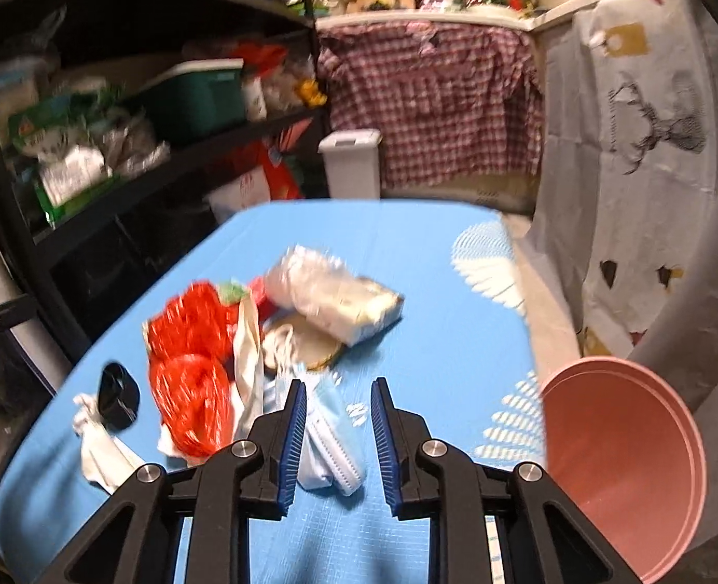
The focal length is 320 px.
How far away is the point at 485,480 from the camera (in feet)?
0.224

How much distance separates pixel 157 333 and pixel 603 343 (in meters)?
0.730

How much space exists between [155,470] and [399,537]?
5.92 inches

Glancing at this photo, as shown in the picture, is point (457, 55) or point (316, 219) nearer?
point (316, 219)

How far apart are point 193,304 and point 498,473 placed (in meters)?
0.213

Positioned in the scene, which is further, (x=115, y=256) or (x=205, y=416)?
(x=115, y=256)

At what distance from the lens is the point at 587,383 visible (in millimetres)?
280

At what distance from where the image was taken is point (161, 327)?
20.1 cm

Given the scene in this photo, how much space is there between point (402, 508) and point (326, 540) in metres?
0.129

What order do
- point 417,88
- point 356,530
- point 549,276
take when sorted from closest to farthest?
1. point 356,530
2. point 549,276
3. point 417,88

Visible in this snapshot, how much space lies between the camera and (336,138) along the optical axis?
3.321 feet

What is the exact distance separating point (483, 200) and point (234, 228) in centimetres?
109.2

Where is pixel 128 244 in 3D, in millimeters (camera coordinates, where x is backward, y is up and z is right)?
(-491, 99, -438)

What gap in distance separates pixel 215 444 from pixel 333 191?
40.67 inches

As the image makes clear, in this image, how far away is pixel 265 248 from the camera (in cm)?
43.9

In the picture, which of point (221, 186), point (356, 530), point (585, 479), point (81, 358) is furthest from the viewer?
point (221, 186)

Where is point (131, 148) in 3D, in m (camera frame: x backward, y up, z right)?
(-0.387, 0.247, -0.368)

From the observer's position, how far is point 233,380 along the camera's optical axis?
0.205m

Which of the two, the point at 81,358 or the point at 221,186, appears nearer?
the point at 81,358

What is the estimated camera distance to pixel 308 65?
96.9 cm

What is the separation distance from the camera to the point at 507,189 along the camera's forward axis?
1190 millimetres

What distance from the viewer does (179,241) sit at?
0.614 meters

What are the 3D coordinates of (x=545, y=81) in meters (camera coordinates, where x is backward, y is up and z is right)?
(-0.791, 0.743, 0.664)
